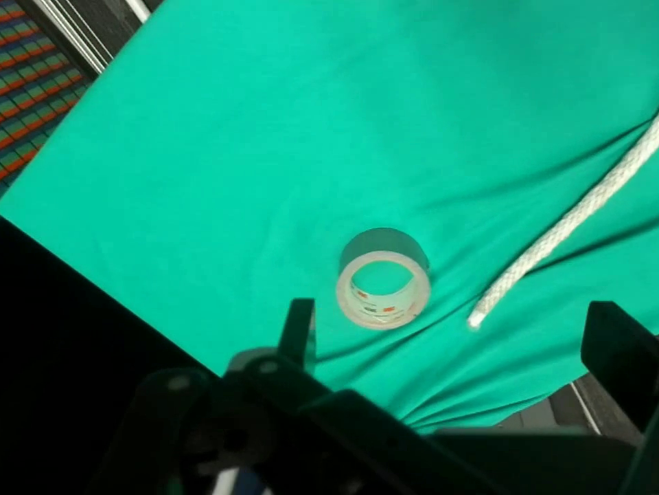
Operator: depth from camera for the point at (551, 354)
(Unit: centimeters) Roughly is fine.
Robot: approximately 59 centimeters
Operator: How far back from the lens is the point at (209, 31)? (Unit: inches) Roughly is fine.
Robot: approximately 18 inches
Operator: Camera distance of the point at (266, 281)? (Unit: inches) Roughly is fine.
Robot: approximately 23 inches
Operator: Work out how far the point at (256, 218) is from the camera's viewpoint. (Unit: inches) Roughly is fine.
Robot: approximately 21 inches
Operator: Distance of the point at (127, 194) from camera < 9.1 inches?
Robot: no
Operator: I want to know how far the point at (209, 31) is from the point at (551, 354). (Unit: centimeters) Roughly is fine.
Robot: approximately 51 centimeters
